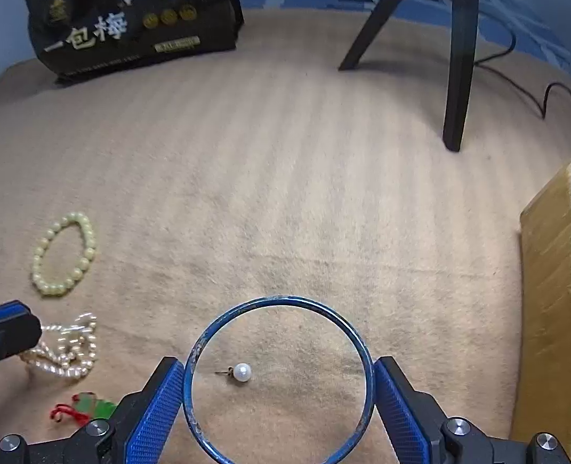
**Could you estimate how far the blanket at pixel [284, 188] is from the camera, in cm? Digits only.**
19.2

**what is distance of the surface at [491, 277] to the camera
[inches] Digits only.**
6.1

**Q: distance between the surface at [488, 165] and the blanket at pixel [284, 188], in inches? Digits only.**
5.7

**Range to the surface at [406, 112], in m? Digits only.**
0.226

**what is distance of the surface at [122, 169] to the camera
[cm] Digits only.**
21.5

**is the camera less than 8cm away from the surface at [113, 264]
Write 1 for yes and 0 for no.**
0

